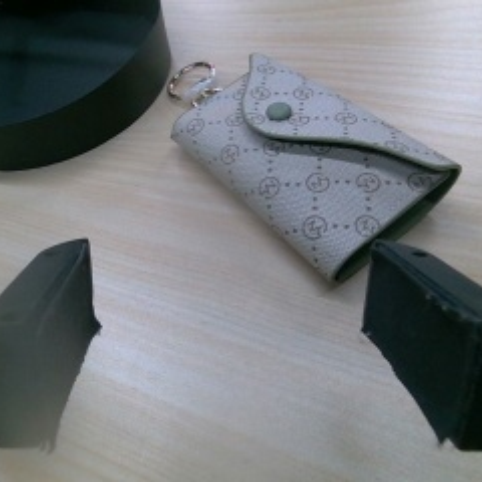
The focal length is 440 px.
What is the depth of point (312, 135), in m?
0.17
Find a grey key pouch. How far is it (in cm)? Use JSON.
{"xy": [312, 167], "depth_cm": 16.6}
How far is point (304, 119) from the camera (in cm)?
17.4
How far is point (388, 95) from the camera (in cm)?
21.4
